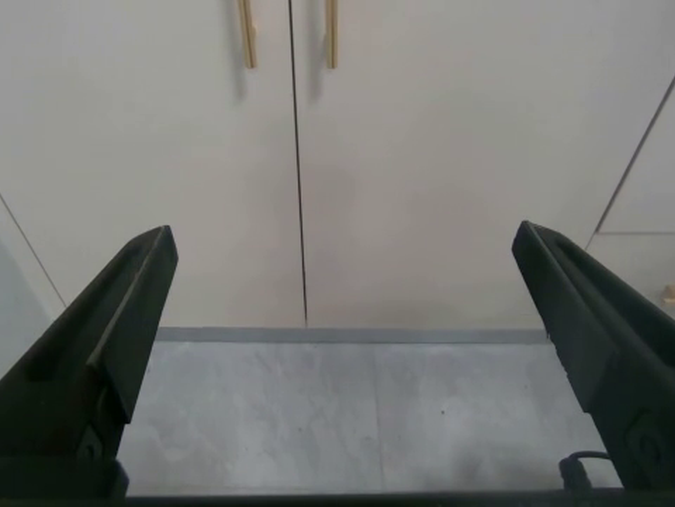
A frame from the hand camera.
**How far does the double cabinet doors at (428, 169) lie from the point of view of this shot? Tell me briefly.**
57.0 cm.

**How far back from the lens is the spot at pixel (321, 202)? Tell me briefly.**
59.6 cm from the camera.

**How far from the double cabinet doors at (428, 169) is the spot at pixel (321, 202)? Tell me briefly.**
Estimated: 13.9 cm.

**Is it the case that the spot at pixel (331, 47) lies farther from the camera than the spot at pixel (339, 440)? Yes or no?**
no

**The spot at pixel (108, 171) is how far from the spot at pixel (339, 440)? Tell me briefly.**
~51.9 cm

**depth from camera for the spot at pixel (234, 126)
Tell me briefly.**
About 51.9 cm.

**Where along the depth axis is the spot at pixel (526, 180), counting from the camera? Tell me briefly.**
58.5 cm or so.

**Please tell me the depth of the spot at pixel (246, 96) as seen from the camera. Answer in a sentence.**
The spot at pixel (246, 96) sits about 49.7 cm away.

